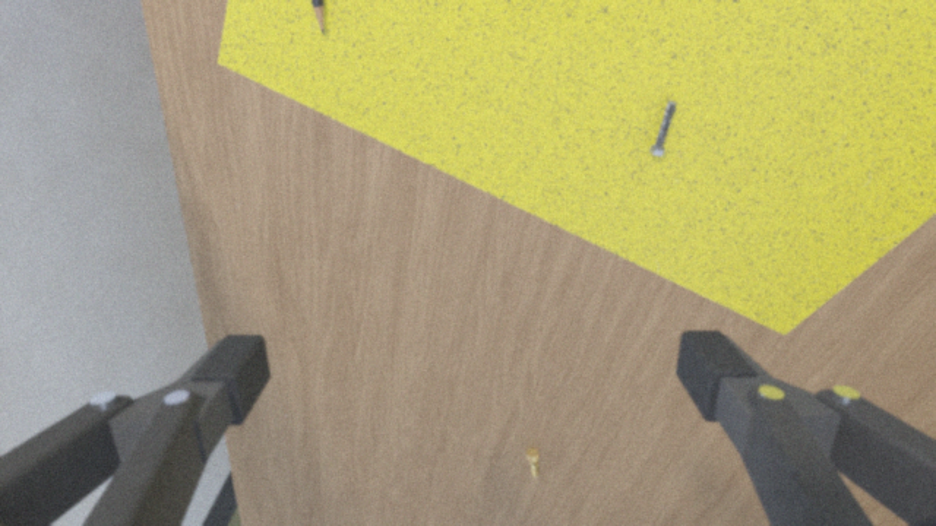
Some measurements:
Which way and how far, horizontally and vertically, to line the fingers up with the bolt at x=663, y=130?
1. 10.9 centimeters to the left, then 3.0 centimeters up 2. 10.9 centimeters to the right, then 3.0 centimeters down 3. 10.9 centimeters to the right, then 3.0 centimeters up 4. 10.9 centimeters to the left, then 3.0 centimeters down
3
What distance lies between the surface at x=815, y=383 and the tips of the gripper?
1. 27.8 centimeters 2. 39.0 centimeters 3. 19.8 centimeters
2
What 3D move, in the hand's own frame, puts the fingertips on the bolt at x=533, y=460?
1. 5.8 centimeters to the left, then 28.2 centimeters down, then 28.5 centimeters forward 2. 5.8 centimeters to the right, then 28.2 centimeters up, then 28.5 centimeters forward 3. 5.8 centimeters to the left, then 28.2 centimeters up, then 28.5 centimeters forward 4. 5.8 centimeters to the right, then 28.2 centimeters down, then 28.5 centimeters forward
4
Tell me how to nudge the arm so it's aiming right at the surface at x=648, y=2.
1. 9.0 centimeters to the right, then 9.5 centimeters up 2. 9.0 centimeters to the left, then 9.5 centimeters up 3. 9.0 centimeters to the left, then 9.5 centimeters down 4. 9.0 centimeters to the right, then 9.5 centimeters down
1
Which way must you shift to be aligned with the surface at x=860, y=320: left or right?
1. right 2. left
1
